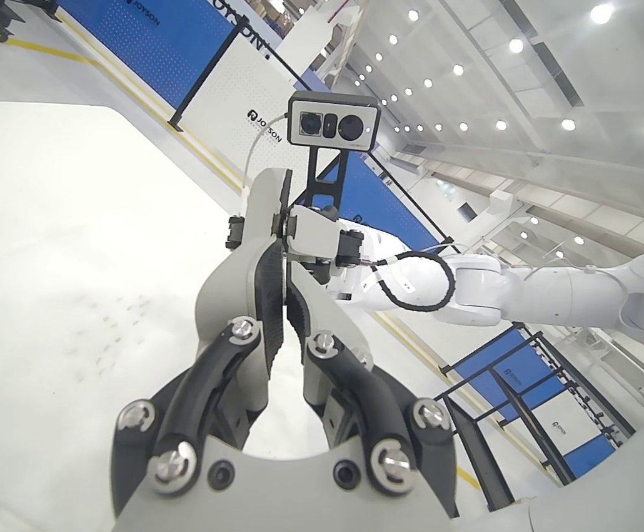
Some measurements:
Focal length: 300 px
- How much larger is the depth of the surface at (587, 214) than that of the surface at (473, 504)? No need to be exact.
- 253 cm more distance.
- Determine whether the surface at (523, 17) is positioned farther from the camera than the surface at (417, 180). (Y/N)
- N
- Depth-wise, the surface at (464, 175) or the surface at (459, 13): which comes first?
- Going with the surface at (459, 13).
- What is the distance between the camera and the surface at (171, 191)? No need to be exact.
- Somewhere near 55 cm.
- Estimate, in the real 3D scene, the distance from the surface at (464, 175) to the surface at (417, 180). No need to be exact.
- About 91 cm.
